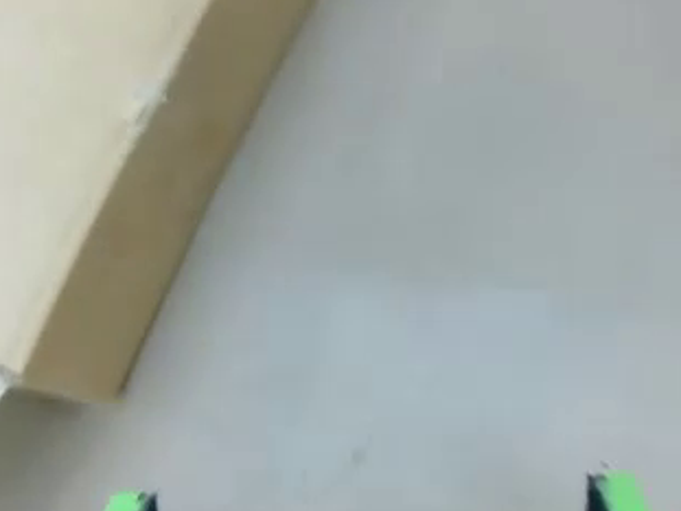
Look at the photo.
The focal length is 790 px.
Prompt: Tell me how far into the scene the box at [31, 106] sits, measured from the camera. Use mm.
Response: It's 280 mm away.

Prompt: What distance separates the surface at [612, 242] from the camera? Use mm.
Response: Maybe 364 mm.

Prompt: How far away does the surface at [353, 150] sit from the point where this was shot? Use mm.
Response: 391 mm from the camera.

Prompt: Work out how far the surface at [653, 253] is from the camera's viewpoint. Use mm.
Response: Around 361 mm.

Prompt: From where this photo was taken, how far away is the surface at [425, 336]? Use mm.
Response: Looks like 365 mm.

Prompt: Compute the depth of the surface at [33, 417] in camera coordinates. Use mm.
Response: Somewhere near 379 mm.

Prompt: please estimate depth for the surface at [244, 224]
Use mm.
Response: Maybe 389 mm.

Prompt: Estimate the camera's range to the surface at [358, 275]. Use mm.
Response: About 376 mm from the camera.

